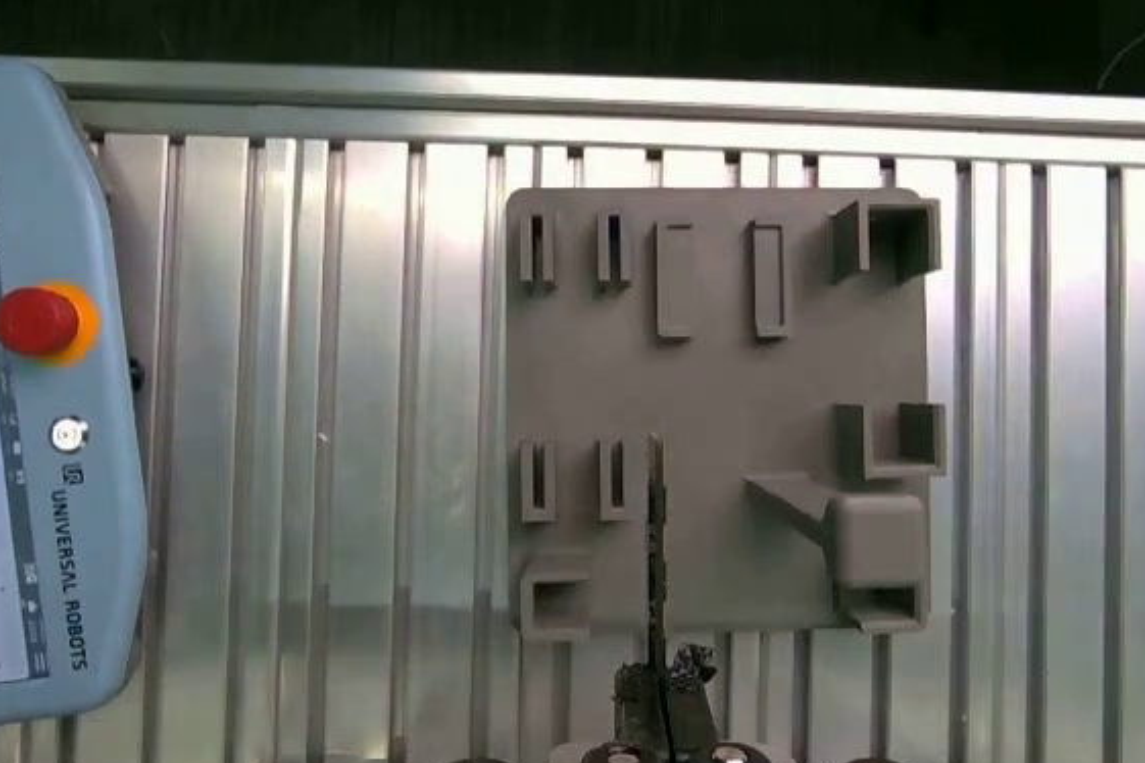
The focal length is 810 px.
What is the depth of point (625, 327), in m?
0.395
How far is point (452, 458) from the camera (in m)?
0.396
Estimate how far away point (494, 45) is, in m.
1.202
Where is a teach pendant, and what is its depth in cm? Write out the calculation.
Position in the image: (37, 476)
Edges: (52, 80), (52, 717)
Span in pixels = 717 - 80 = 637 px
Actual span ≈ 28.4 cm
Distance = focal length × actual span / span in pixels = 810 × 28.4 / 637 = 36.1 cm
